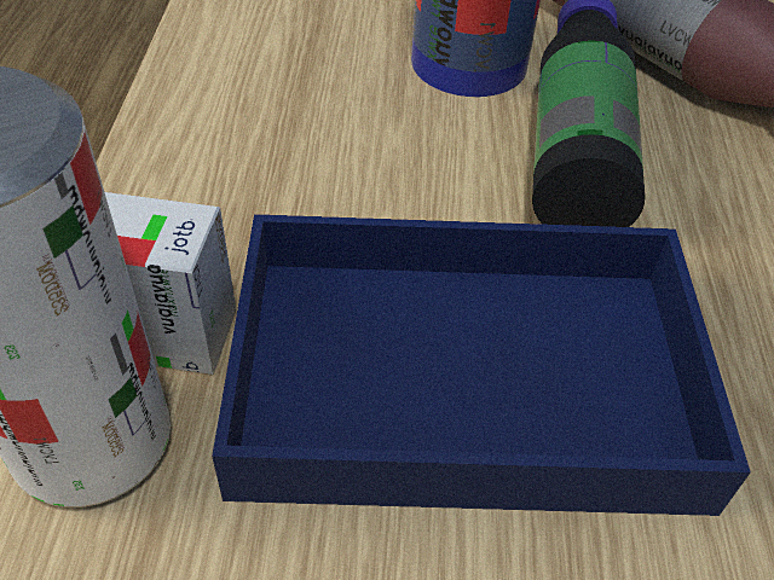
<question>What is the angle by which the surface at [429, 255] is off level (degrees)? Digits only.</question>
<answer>90</answer>
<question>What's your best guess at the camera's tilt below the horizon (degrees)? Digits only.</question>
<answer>48</answer>
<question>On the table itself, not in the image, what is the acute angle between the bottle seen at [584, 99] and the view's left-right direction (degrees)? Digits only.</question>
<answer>81</answer>
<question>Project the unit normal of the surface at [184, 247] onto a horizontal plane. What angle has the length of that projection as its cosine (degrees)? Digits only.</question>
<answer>90</answer>
